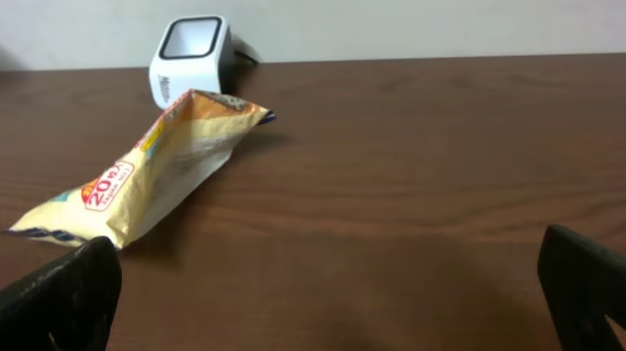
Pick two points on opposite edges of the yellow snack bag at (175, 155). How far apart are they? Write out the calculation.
True size ~ 17.7 cm
Opposite edges: (59, 243), (247, 102)
Size in the image = sqrt((247 - 59)**2 + (243 - 102)**2) = 235 px
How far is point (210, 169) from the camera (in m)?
0.389
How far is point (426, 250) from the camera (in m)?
0.301
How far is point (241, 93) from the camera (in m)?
0.550
